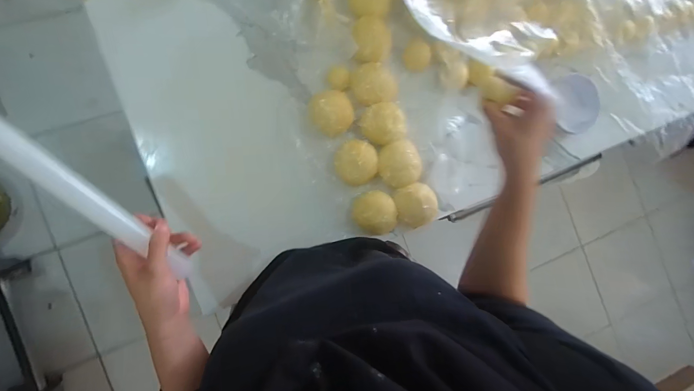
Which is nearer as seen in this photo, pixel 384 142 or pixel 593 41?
pixel 384 142

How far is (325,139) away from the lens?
1.614ft

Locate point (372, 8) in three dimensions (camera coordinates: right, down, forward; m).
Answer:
(0.038, -0.281, 0.492)

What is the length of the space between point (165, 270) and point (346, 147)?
279 millimetres

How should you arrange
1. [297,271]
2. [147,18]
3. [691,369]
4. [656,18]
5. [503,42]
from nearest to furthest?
[297,271]
[147,18]
[503,42]
[656,18]
[691,369]

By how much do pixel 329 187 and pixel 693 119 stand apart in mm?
734

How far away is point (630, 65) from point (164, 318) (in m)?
0.843

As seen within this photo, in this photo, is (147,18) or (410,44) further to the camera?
(410,44)

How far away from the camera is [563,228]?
1529 millimetres

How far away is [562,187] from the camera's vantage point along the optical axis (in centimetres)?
151.0

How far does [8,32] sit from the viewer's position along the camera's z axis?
121.3 centimetres

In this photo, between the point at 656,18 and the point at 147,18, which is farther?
the point at 656,18

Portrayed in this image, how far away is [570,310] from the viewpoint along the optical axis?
1.569 meters

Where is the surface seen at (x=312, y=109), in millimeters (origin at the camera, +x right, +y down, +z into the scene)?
(-51, -127, 485)

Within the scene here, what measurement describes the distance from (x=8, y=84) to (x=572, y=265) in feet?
8.111

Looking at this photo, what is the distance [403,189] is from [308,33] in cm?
27.3

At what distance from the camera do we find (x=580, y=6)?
22.05 inches

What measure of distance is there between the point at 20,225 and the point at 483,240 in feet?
4.434

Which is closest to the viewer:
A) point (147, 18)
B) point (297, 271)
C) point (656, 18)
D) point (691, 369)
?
point (297, 271)

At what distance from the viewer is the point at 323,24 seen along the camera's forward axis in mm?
486

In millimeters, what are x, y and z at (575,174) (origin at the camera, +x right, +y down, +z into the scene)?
(751, -68, 1077)

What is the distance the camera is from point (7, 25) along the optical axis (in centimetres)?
120.6

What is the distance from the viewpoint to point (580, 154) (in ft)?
1.920
